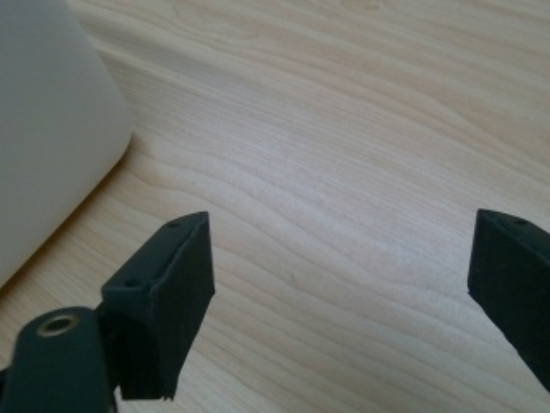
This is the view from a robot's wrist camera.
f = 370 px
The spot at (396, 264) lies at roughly 0.168 m from the camera.
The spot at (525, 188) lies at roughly 0.177 m from the camera.
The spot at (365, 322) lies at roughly 0.158 m from the camera.
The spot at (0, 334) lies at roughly 0.180 m from the camera.
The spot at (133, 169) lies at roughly 0.216 m from the camera.
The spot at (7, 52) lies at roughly 0.141 m from the camera.
